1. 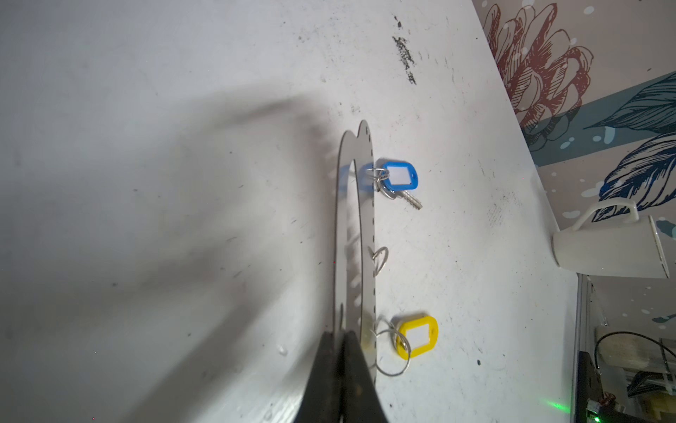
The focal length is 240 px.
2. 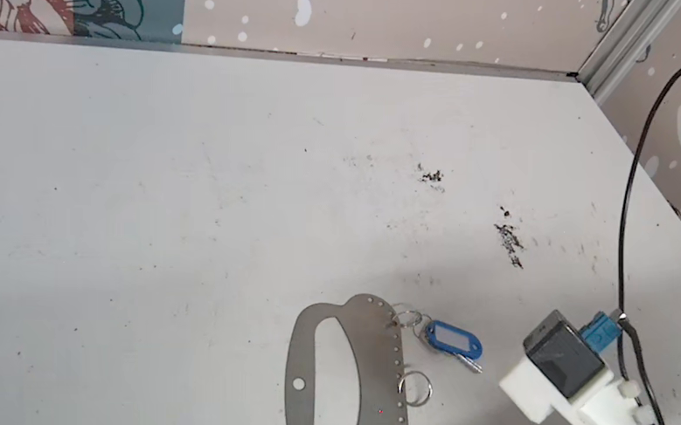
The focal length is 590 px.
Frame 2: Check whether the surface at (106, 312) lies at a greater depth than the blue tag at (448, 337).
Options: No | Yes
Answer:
No
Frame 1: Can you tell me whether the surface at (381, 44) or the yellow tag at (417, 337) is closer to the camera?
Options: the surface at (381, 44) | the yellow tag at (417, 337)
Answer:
the yellow tag at (417, 337)
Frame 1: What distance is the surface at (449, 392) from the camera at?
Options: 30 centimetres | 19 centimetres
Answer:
19 centimetres
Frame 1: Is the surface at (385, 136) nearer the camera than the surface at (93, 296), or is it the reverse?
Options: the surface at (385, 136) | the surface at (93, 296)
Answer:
the surface at (93, 296)
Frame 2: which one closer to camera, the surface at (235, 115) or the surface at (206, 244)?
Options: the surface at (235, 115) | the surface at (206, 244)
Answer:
the surface at (206, 244)
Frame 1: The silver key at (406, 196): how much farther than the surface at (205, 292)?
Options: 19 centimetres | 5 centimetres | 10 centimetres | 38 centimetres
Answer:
10 centimetres
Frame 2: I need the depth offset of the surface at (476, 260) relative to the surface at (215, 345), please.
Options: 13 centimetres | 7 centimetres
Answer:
13 centimetres
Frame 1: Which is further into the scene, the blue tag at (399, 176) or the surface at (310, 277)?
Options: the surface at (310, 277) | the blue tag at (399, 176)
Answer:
the blue tag at (399, 176)
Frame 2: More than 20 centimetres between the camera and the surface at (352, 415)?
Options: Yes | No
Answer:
Yes
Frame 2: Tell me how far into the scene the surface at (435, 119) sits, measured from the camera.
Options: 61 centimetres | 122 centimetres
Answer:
61 centimetres
